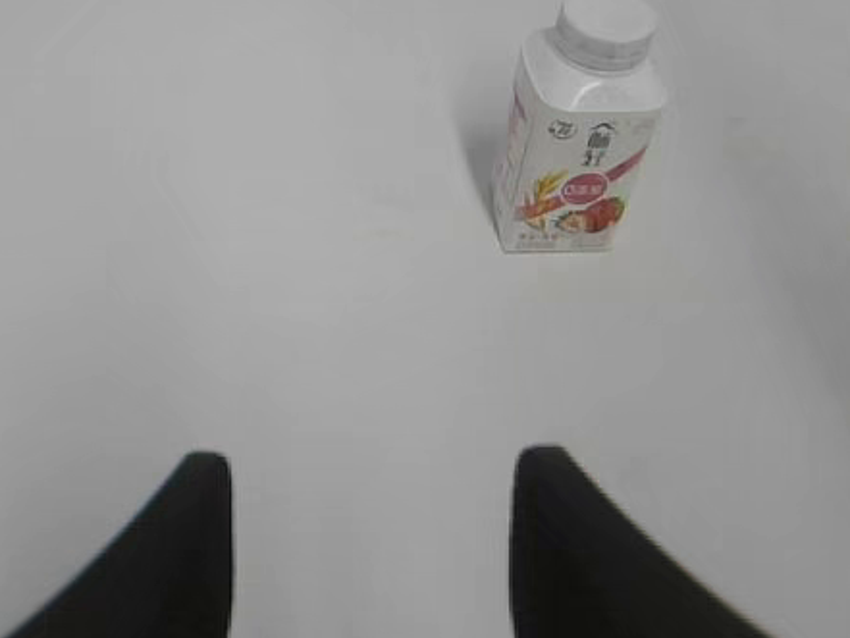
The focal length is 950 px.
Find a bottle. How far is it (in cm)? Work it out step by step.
Position in the image: (583, 157)
Edges: (509, 111), (653, 140)
Apparent span = √((653 − 509)² + (140 − 111)²) = 147 px
True span ≈ 6.2 cm
Distance = focal length × true span ÷ apparent span = 950 × 6.2 ÷ 147 = 40.1 cm
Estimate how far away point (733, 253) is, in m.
0.462
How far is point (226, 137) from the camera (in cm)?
50.3
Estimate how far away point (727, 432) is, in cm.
39.8
